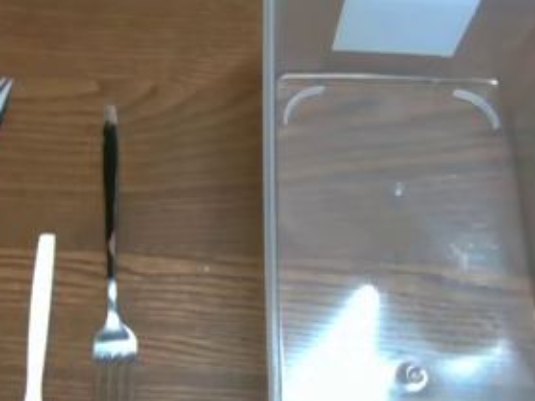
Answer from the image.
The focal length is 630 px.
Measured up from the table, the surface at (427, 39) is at 1.4 inches.
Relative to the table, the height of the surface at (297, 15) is 2.1 inches.
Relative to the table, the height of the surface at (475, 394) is 0.0 inches.
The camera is 14.0 inches above the table.
